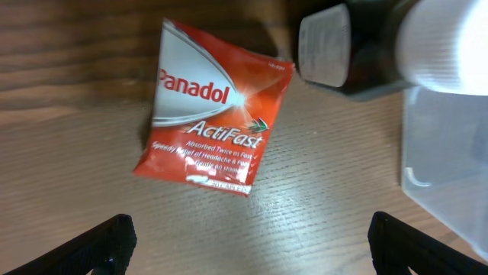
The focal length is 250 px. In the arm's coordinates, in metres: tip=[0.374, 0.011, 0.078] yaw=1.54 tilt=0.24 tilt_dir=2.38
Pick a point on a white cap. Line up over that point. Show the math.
White cap: pixel (443, 33)
Where the gripper would land: (229, 171)
Error right in the image ~ 0.051 m
Error up in the image ~ 0.068 m
Image right, in the arm's axes = (cos(yaw), sin(yaw)) = (cos(1.54), sin(1.54)) = (0.031, 1.000)
Image up, in the arm's axes = (-sin(yaw), cos(yaw)) = (-1.000, 0.031)
Move = error right * image right + error up * image up = 0.051 * (0.031, 1.000) + 0.068 * (-1.000, 0.031) = (-0.066, 0.053) m
Goal = tip + move = (0.374, 0.011) + (-0.066, 0.053) = (0.308, 0.064) m
Distance to move = sqrt((-0.066)**2 + 0.053**2) = 0.085 m
Lined up to begin with (within 0.02 m)? 0.085 >= 0.02, so no
